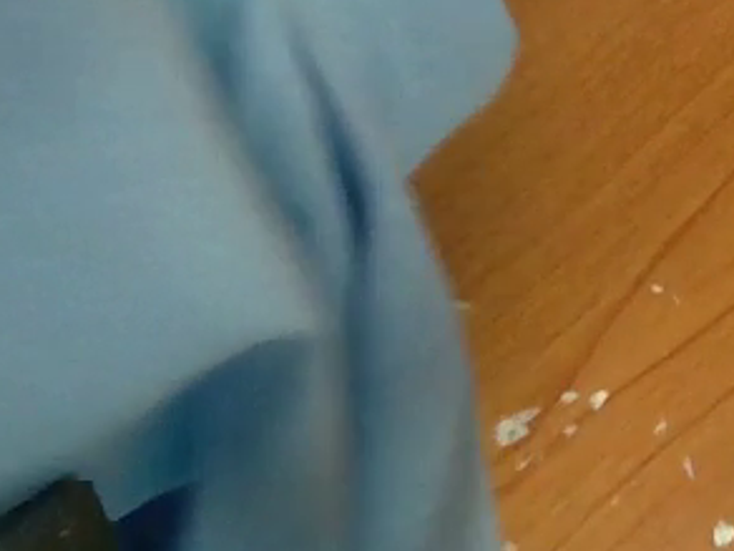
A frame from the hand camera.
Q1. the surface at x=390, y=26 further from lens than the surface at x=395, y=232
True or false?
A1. True

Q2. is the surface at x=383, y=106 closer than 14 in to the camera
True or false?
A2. True

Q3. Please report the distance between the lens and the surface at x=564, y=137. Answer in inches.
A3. 7.4

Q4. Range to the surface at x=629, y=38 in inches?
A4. 7.6

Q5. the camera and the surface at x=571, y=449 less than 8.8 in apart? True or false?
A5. True

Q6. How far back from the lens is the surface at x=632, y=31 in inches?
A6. 7.6

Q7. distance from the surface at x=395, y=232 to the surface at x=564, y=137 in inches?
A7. 2.3

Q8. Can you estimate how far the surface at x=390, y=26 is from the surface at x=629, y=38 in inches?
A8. 2.2

